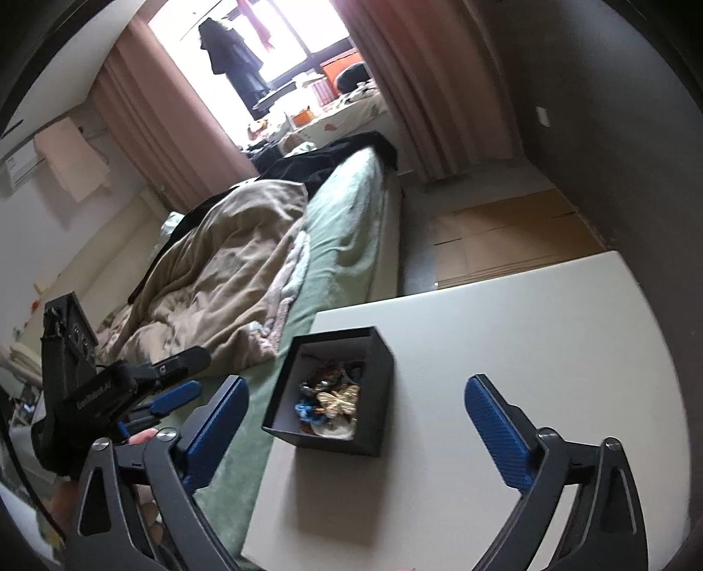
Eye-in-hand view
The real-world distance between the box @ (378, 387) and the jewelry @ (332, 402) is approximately 0.047 m.
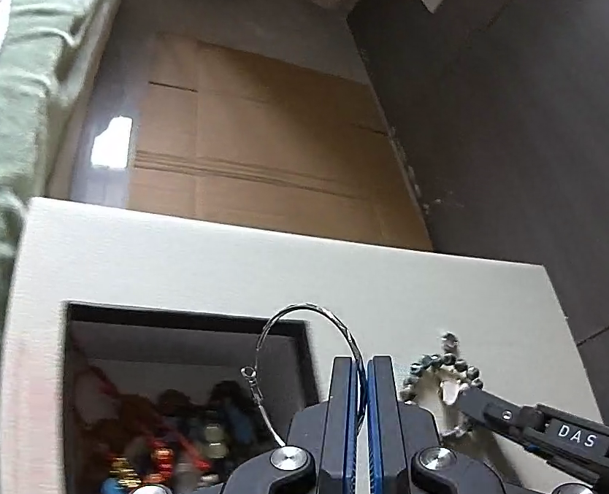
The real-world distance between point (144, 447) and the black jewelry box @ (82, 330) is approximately 0.053 m.
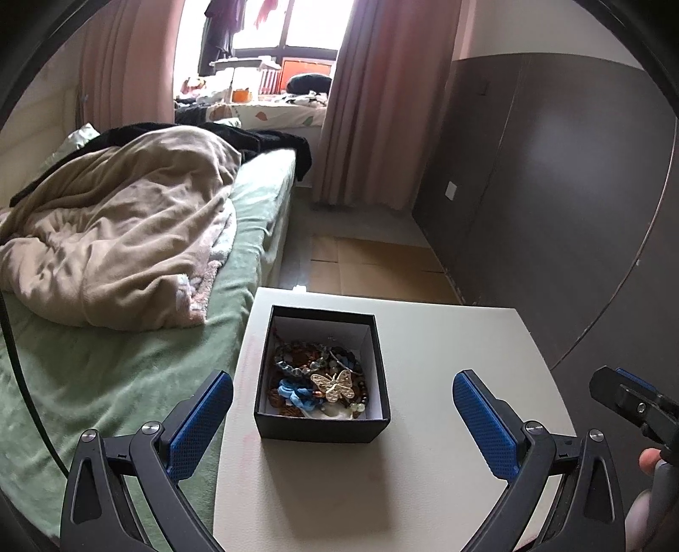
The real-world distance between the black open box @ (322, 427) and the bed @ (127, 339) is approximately 0.257 m.
